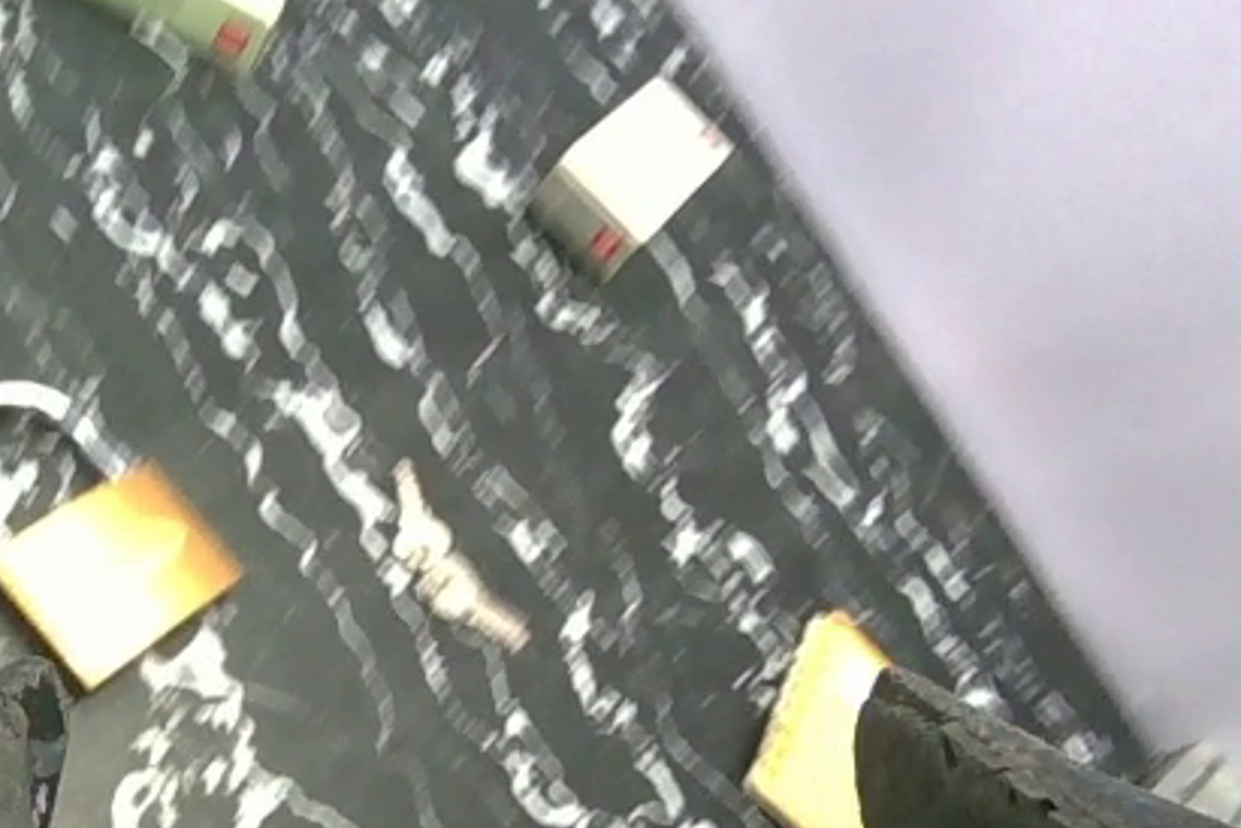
The Euclidean distance from the white switch box near [632, 167] to the brass padlock near [116, 566] measures 34.5 centimetres.
The real-world width of the white switch box near [632, 167] is close to 5.5 centimetres.
